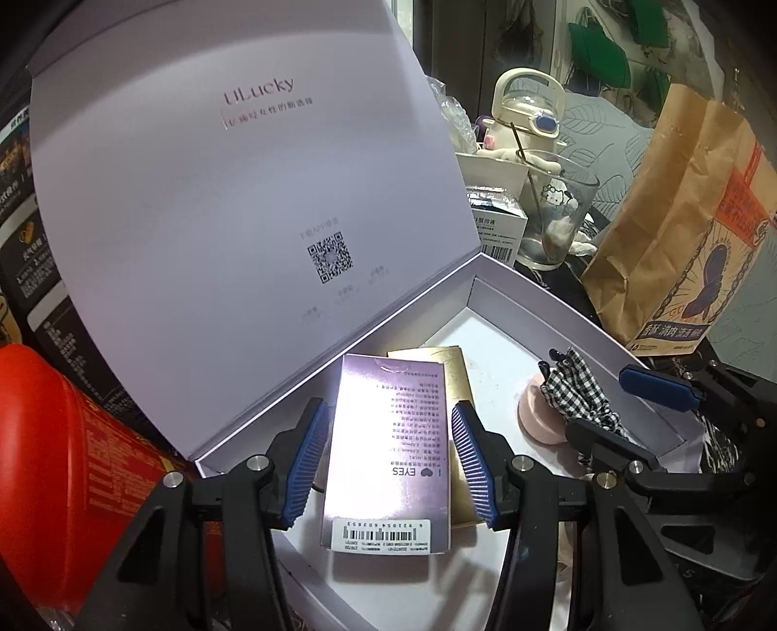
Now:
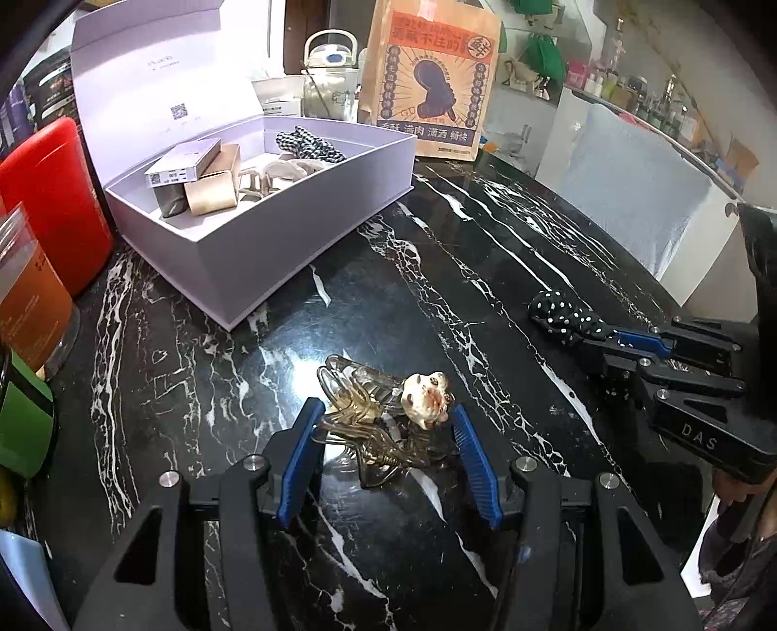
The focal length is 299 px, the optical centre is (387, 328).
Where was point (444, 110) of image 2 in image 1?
[702, 309]
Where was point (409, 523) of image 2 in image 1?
out of view
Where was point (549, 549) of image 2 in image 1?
on the gripper
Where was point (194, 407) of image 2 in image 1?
out of view
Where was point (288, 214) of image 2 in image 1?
out of view
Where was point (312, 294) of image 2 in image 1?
out of view
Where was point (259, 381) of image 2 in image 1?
out of view
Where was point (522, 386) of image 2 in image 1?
out of view
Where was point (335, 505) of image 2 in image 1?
out of view
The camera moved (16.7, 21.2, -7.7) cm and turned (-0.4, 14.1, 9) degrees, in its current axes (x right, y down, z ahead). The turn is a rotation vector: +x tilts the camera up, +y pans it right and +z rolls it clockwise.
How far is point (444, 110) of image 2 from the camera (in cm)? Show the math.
Same point in image 1: (702, 309)
Lens distortion: too large to triangulate
Depth ≈ 29.6 cm
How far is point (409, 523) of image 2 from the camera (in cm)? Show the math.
Same point in image 1: out of view, so can't triangulate
Depth ≈ 10.1 cm
